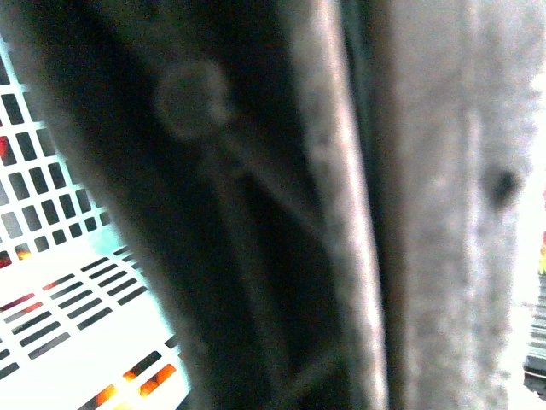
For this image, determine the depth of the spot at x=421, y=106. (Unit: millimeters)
Relative to the camera, the spot at x=421, y=106 sits at a depth of 63 mm.
